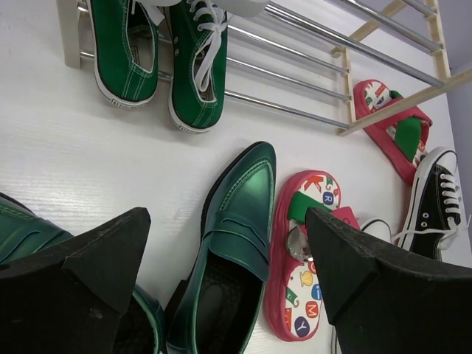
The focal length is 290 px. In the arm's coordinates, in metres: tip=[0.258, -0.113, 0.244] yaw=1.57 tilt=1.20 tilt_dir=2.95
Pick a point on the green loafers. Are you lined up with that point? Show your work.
Green loafers: at (240, 185)
Where the gripper would land if it went straight down: (146, 240)
Gap right in the image ≈ 0.102 m
Gap up in the image ≈ 0.069 m
Image right, in the arm's axes = (cos(yaw), sin(yaw)) = (cos(1.57), sin(1.57)) = (0.001, 1.000)
Image up, in the arm's axes = (-sin(yaw), cos(yaw)) = (-1.000, 0.001)
Move = gap right * image right + gap up * image up = 0.102 * (0.001, 1.000) + 0.069 * (-1.000, 0.001) = (-0.069, 0.102) m
Goal = tip + move = (0.258, -0.113) + (-0.069, 0.102) = (0.189, -0.011) m
Length of the move = sqrt((-0.069)^2 + 0.102^2) = 0.123 m
Lined up (within 0.02 m)? 0.123 >= 0.02, so no
